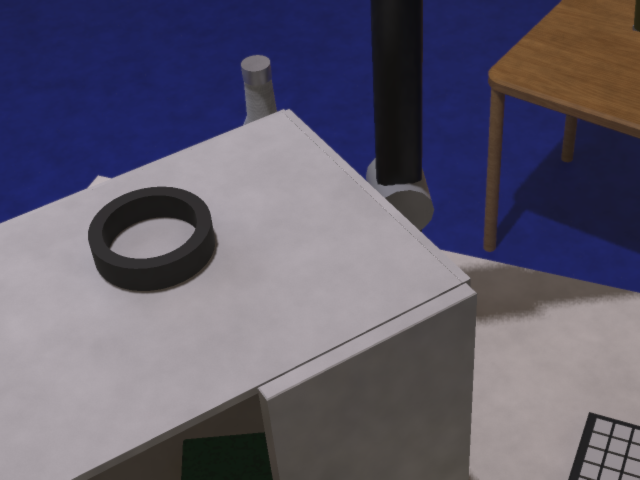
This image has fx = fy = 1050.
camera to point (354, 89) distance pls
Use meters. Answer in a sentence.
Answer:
From the lens, point (354, 89) is about 2.85 m away.
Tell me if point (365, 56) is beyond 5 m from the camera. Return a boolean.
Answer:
False
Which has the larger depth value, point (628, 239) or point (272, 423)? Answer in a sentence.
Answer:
Of point (628, 239) and point (272, 423), the one with the larger depth is point (628, 239).
